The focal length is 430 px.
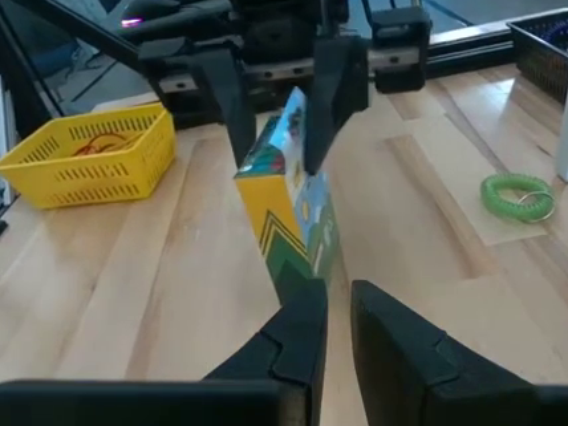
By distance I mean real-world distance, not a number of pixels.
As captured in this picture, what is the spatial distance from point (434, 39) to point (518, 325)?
476 millimetres

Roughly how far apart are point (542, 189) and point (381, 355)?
0.919 ft

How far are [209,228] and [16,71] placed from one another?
0.335m

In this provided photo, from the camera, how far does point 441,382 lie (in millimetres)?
58

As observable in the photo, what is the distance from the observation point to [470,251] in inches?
10.78

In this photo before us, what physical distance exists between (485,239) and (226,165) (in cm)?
26.0

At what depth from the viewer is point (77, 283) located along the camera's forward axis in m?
0.334

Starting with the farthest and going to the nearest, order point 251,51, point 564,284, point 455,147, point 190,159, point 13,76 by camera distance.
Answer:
point 13,76, point 190,159, point 455,147, point 251,51, point 564,284

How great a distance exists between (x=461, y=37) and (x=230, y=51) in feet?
1.390

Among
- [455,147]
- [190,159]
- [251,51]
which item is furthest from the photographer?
[190,159]

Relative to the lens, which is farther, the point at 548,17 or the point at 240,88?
the point at 548,17

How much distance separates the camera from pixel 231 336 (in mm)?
260

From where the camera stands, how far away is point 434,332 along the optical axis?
74mm

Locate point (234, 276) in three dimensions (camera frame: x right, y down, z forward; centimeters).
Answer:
(-3.4, 4.5, 30.3)

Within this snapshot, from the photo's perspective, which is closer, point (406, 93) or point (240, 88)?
point (240, 88)

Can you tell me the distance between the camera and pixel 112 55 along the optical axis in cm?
50.2

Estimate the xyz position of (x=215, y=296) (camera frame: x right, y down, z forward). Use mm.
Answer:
(-46, 56, 291)

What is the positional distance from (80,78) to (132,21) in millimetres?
3017

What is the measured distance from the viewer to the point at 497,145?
0.371 m

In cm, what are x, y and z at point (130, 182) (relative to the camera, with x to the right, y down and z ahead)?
(-14.1, -2.8, 40.6)

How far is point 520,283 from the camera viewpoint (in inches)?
9.60

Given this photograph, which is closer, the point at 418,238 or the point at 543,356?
the point at 543,356

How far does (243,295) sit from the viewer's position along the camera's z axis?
0.940 ft
